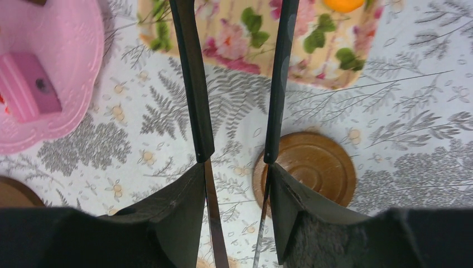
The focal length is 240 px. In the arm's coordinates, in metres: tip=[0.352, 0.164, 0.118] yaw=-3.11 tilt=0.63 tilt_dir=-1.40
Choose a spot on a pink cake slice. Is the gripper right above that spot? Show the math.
Pink cake slice: at (27, 89)
Where the gripper would land: (249, 128)
Gap right in the picture ≈ -0.216 m
Gap up in the picture ≈ 0.043 m
Picture right, in the arm's axes = (cos(yaw), sin(yaw)) = (cos(-3.11), sin(-3.11)) = (-1.000, -0.032)
Picture up, in the arm's axes = (-sin(yaw), cos(yaw)) = (0.032, -1.000)
Move = gap right · picture right + gap up · picture up = -0.216 · (-1.000, -0.032) + 0.043 · (0.032, -1.000) = (0.217, -0.036) m
Goal = tip + move = (0.352, 0.164) + (0.217, -0.036) = (0.569, 0.128) m
Length of the move = √(0.217² + (-0.036)²) = 0.220 m
Lined up (within 0.02 m)? 0.220 ≥ 0.02, so no
